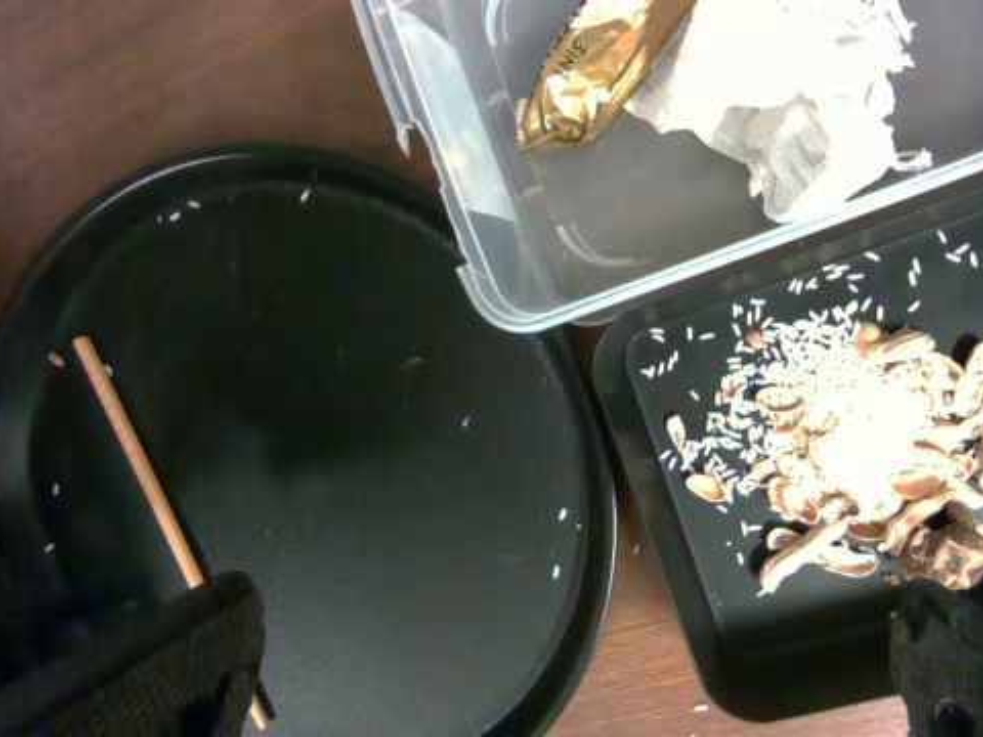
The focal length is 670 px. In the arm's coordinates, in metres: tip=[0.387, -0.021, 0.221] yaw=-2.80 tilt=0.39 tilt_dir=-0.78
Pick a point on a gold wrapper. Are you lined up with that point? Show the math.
Gold wrapper: pixel (617, 31)
Going straight down, the gripper lands at: (659, 405)
Offset right in the picture ≈ -0.019 m
Offset up in the picture ≈ 0.162 m
Picture right, in the arm's axes = (cos(yaw), sin(yaw)) = (cos(-2.80), sin(-2.80)) = (-0.942, -0.335)
Picture up, in the arm's axes = (-sin(yaw), cos(yaw)) = (0.335, -0.942)
Move = offset right × picture right + offset up × picture up = -0.019 × (-0.942, -0.335) + 0.162 × (0.335, -0.942) = (0.072, -0.146) m
Target = tip + move = (0.387, -0.021) + (0.072, -0.146) = (0.459, -0.167) m
Length of the move = √(0.072² + (-0.146)²) = 0.163 m
Lined up (within 0.02 m)? 0.163 ≥ 0.02, so no
